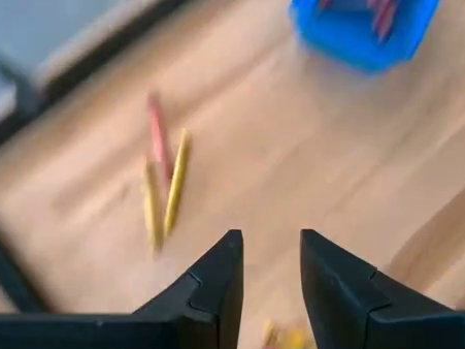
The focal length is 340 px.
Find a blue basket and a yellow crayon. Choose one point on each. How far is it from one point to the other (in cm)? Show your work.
Blue basket: pixel (336, 31), depth ~ 28.8 cm
Yellow crayon: pixel (153, 226), depth ~ 31.3 cm
Difference in the image plane ~ 23.8 cm
Depth difference = 31.3 - 28.8 = 2.5 cm
Total distance = sqrt(difference in the image plane**2 + depth difference**2) = sqrt(23.8**2 + 2.5**2) = 23.9 cm
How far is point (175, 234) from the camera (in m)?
0.314
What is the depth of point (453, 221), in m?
0.312
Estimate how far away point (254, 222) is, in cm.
31.4
